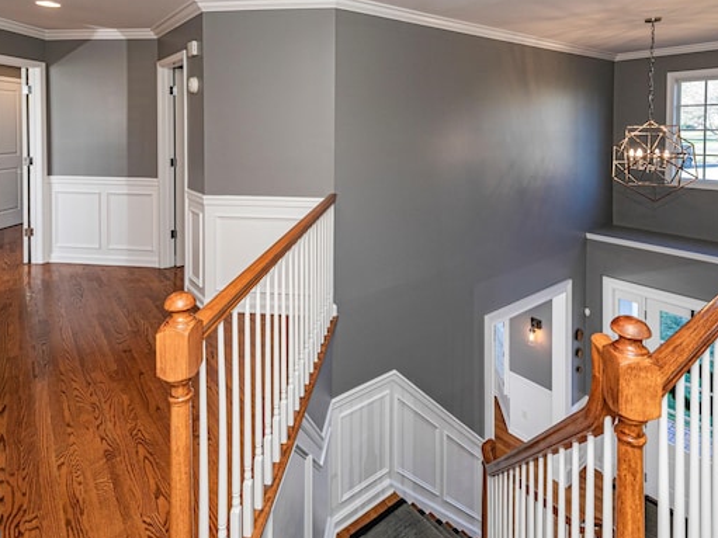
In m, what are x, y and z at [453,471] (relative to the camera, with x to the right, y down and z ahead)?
(0.83, 1.79, 5.62)

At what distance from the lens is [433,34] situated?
16.2ft

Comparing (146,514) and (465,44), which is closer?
(146,514)

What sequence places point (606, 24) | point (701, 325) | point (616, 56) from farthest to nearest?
point (616, 56) > point (606, 24) > point (701, 325)

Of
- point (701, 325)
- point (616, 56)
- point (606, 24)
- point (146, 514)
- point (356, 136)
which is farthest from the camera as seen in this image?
point (616, 56)

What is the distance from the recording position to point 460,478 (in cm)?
567

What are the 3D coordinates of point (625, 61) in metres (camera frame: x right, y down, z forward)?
(3.01, -2.34, 7.10)

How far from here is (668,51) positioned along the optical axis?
675 cm

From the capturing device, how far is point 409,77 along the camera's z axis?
189 inches

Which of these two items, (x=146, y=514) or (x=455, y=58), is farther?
(x=455, y=58)

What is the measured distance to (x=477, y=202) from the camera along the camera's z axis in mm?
5602

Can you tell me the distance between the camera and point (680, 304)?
262 inches

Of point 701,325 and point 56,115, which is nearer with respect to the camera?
point 701,325

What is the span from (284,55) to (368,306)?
191 centimetres

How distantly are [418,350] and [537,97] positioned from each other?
2.76 m

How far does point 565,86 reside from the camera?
254 inches

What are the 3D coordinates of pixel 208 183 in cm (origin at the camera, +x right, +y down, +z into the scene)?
(-111, -63, 463)

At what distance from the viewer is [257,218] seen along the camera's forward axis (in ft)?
15.0

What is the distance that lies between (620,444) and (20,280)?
18.2ft

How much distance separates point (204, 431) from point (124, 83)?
5.16m

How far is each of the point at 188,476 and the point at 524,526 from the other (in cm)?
164

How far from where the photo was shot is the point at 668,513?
4.71 ft

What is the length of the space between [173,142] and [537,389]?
17.7 ft
